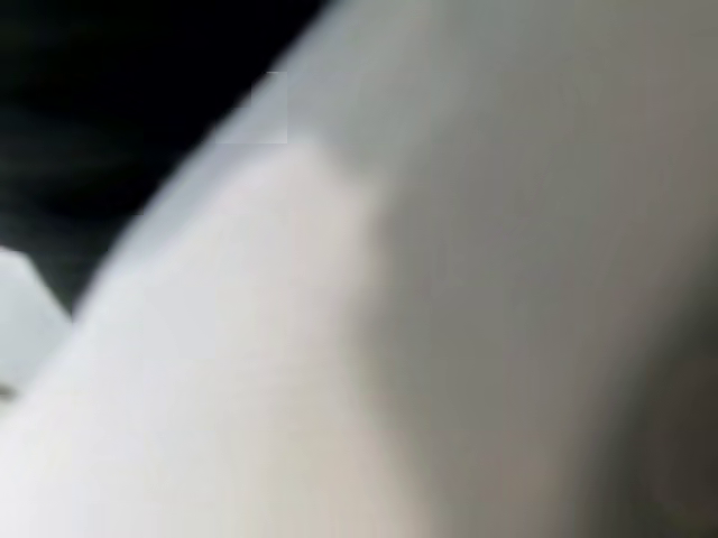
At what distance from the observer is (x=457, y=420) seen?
0.248 ft

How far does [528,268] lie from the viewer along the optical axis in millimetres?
77

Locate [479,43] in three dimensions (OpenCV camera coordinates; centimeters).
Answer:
(3.1, -5.8, 8.1)

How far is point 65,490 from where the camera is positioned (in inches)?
3.50

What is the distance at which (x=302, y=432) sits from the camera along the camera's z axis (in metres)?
0.080

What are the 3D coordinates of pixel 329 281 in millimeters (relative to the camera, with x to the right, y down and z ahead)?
(-5, 0, 82)

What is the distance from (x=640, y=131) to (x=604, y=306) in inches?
1.56

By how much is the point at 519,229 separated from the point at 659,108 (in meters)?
0.039

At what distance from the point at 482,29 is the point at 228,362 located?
0.103 meters

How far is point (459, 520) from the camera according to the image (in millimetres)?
74

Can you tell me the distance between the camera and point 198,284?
0.291 ft

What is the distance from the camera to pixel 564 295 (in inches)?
2.95

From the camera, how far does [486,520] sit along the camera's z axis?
74 mm

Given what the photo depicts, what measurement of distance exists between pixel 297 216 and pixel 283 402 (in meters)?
0.046

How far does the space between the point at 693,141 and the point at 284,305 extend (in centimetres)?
9.8

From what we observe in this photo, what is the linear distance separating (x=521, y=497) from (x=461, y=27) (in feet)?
0.359

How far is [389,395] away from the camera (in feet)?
0.255

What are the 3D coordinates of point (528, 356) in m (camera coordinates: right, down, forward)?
(0.040, 0.017, 0.076)
